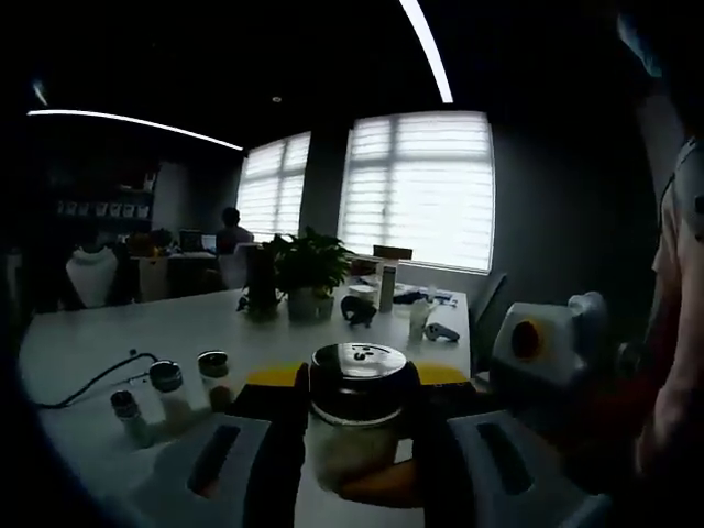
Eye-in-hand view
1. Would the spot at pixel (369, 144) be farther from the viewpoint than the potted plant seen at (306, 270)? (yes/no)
yes
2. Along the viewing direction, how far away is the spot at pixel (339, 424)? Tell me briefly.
I'd say 0.08 m.
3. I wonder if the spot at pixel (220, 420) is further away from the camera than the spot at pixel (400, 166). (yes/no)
no
